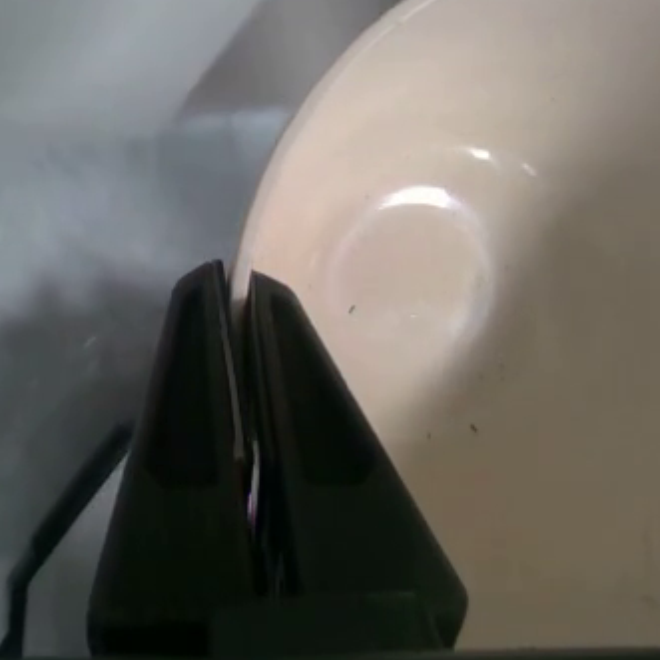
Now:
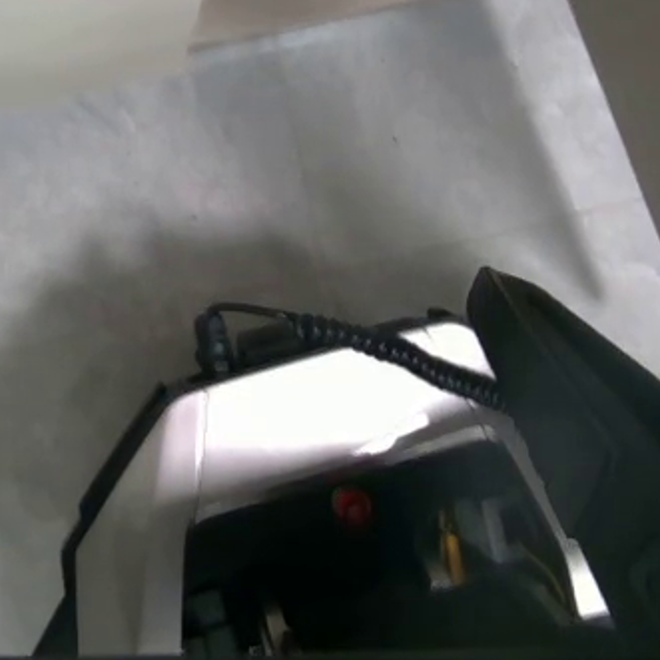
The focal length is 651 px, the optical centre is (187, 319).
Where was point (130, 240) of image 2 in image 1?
[83, 284]
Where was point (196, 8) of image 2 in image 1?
[189, 88]
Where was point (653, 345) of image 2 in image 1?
hidden
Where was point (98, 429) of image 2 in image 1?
[36, 467]
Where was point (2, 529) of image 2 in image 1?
out of view
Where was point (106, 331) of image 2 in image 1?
[53, 371]
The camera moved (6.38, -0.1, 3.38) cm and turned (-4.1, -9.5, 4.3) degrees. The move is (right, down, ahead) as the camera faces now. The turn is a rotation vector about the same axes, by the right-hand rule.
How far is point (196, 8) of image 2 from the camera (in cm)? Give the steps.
Match in image 1: (189, 88)
Lens distortion: small
Without the rotation = (189, 88) rotated by (4.1, 9.5, -4.3) degrees = (280, 27)
Parallax in x = 280 - 196 = 84 px
Pixels from centre = 280 - 187 = 93 px
Depth = (focal length * move right - pixels from centre * move ahead) / parallax = (651 * 6.38 - 93 * 3.38) / 84 = (4153.38 - 314.34) / 84 = 3839.04 / 84 = 45.7 cm
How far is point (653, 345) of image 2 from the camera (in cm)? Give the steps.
Match in image 1: hidden, so can't triangulate
Estimated depth ≈ 76.7 cm
